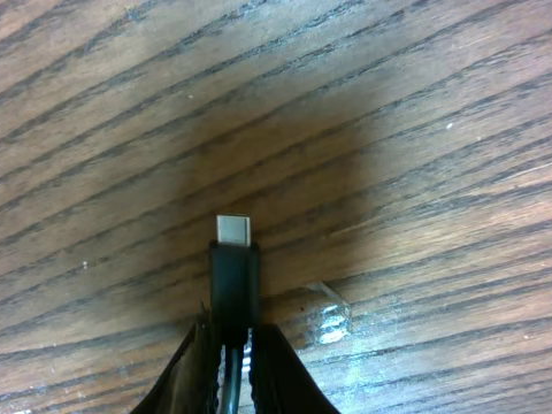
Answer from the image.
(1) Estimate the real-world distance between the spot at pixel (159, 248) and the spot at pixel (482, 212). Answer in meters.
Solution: Roughly 0.078 meters.
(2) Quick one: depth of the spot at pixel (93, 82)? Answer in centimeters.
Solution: I'd estimate 8.1 centimeters.
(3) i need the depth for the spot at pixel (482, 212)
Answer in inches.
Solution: I'd say 3.6 inches.
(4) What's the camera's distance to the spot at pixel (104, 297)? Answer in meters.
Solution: 0.094 meters or so.
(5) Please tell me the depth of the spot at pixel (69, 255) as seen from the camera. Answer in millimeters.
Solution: Maybe 91 millimeters.
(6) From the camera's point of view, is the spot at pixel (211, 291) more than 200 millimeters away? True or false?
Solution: False.
